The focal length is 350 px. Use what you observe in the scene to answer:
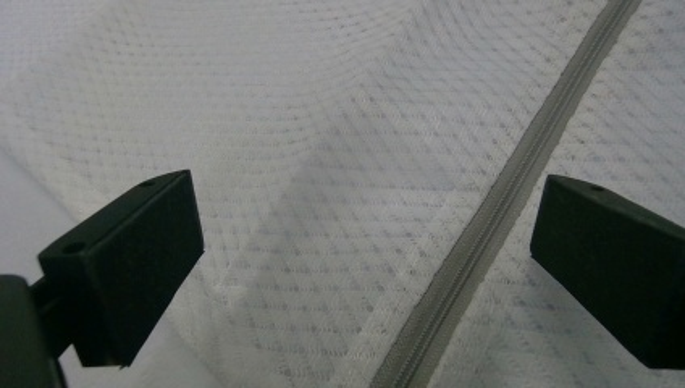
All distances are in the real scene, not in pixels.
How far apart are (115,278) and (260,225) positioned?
6.9 cm

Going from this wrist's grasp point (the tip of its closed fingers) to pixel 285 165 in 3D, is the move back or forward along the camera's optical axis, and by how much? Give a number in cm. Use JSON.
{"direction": "forward", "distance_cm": 2.8}

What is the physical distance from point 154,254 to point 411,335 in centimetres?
7.6

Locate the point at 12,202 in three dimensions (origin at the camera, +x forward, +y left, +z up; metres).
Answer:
(0.159, 0.151, -0.004)

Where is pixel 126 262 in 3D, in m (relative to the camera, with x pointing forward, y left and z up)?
(0.066, 0.041, -0.013)

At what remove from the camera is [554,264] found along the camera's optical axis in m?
0.085

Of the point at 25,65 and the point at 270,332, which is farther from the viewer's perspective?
the point at 25,65

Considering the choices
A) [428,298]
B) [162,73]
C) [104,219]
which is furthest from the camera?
[162,73]

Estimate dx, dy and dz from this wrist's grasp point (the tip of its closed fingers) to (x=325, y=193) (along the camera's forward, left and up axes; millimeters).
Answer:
(20, 16, 2)

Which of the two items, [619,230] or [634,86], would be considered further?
[634,86]

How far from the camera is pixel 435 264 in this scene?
0.378ft

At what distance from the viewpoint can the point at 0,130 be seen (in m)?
0.179

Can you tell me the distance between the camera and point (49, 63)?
195mm

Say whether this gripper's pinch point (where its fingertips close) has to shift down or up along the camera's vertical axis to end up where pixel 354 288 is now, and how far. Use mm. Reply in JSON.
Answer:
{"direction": "down", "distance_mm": 29}

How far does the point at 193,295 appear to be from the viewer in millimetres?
126

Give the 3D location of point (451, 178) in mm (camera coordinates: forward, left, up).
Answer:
(124, -39, 6)

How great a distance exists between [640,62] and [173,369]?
0.202 m

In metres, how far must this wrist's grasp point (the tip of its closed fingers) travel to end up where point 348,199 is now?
0.019

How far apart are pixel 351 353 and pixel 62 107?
7.40 inches

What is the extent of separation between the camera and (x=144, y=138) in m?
0.160

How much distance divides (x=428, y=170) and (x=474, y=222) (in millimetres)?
24

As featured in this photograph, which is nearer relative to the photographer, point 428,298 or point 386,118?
point 428,298

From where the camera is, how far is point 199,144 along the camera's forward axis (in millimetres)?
152

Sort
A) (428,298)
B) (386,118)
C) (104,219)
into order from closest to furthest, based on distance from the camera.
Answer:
(104,219) → (428,298) → (386,118)

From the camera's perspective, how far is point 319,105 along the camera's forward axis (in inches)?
5.76

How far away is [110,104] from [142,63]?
0.087 ft

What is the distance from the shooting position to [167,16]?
0.190 metres
